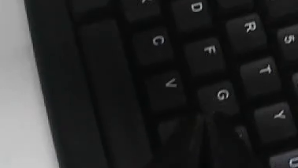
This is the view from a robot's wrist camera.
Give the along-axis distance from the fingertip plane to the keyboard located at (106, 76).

Roughly 1.7 in.

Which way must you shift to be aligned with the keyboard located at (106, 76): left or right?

Left.

